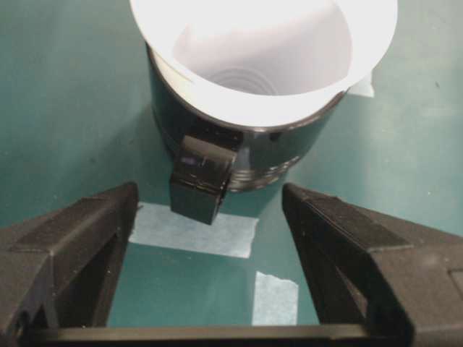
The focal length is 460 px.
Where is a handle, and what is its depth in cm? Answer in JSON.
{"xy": [207, 153], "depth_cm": 13.5}
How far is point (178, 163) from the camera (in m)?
0.135
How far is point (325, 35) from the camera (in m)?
0.162
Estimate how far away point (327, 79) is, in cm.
15.8
